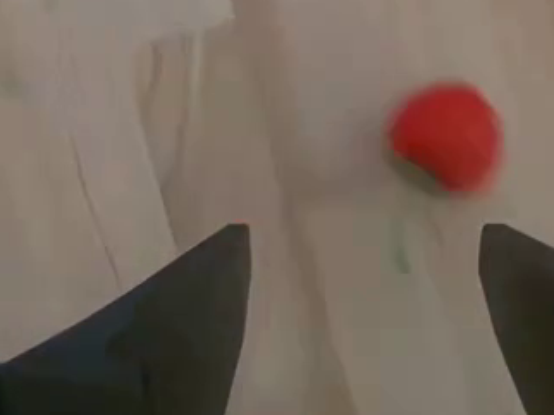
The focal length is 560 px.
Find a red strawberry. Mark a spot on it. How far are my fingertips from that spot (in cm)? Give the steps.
Where the fingertips would meet: at (374, 241), depth ≈ 10.9 cm
Red strawberry: at (446, 138), depth ≈ 18.5 cm
Ahead = object depth − fingertip depth = 18.5 − 10.9 = 7.6 cm
Right of the fingertips ≈ 3.1 cm
Down from the fingertips ≈ -2.1 cm
Total distance = √(ahead² + right² + down²) = √(7.6² + 3.1² + (-2.1)²) = 8.5 cm
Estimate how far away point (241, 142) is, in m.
0.220
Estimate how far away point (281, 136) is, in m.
0.219
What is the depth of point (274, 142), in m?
0.219
